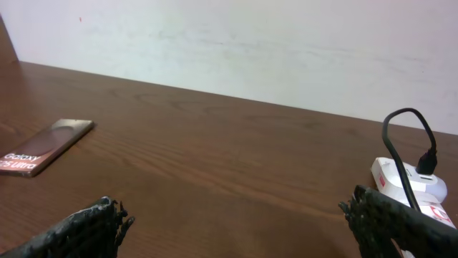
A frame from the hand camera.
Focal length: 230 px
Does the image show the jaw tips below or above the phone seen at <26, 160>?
below

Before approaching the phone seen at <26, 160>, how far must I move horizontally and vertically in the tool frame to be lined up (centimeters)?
left: 30.9, then down: 12.1

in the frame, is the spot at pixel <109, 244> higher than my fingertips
no

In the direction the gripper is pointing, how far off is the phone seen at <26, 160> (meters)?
0.225

